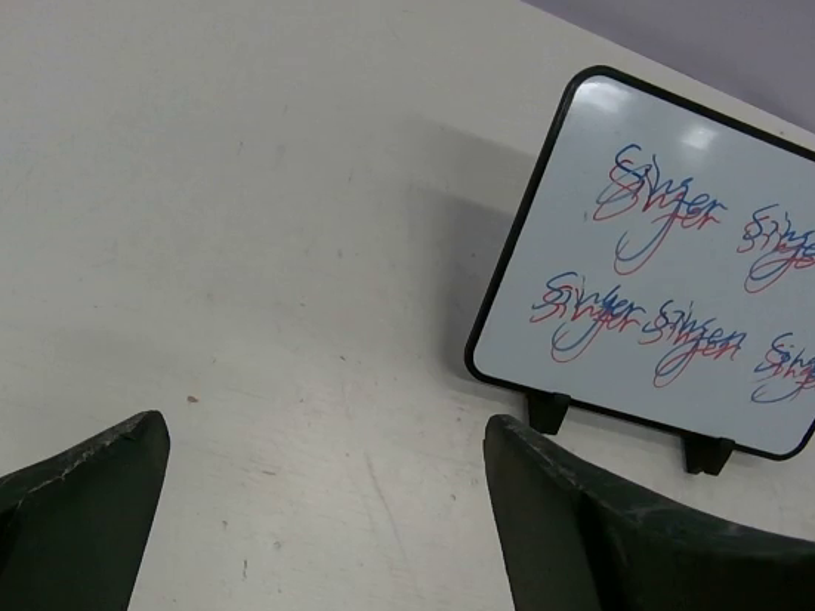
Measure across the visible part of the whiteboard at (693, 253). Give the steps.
Real size ≈ 20.6 cm
Edge pixels: (631, 417), (743, 124)
Size in the image = √((743 - 631)² + (417 - 124)²) = 314 px
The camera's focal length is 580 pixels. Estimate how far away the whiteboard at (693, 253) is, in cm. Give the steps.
Depth = focal length × real size / size in the image = 580 × 20.6 / 314 = 38.1 cm
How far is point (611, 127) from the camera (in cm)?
35.6
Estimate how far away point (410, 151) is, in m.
0.48
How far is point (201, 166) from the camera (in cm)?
42.4
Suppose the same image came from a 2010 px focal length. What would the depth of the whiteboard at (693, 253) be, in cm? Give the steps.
Depth = focal length × real size / size in the image = 2010 × 20.6 / 314 = 131.9 cm
